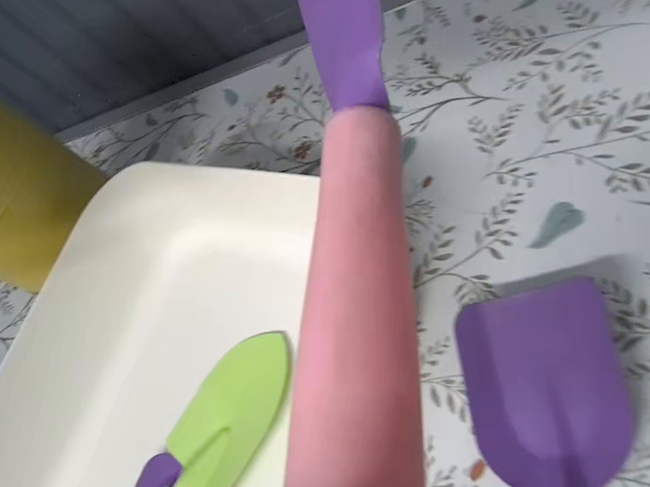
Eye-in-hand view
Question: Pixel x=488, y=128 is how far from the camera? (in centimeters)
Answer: approximately 35.4 cm

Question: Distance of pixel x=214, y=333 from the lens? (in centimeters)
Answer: approximately 40.7 cm

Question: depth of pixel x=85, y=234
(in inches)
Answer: approximately 16.3 in

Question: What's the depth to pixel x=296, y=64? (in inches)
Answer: approximately 19.5 in

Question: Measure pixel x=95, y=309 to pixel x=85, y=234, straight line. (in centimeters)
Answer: approximately 5.2 cm

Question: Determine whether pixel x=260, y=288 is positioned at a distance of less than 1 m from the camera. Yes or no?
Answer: yes

